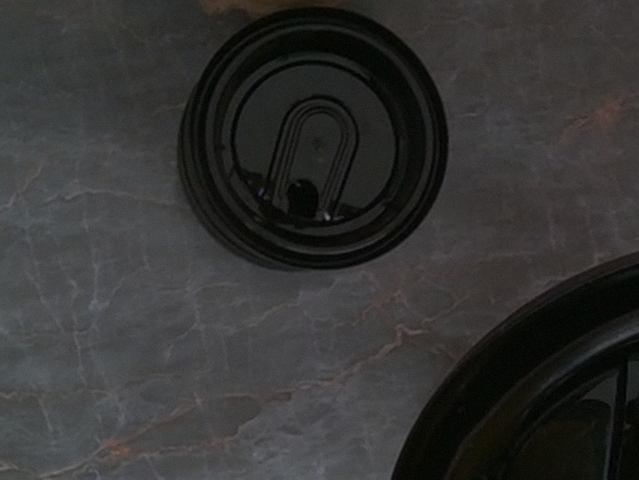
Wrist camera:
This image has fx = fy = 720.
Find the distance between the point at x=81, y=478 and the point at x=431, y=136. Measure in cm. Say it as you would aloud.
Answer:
eighteen centimetres
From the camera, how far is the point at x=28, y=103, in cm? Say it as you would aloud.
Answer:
thirty centimetres
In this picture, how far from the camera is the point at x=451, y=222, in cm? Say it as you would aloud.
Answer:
thirty-two centimetres
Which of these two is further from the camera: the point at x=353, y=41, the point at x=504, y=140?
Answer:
the point at x=504, y=140
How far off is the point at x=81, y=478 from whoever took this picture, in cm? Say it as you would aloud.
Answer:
twenty-eight centimetres
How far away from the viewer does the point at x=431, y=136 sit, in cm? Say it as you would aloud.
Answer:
twenty-six centimetres
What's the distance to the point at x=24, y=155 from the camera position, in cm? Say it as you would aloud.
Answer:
twenty-nine centimetres
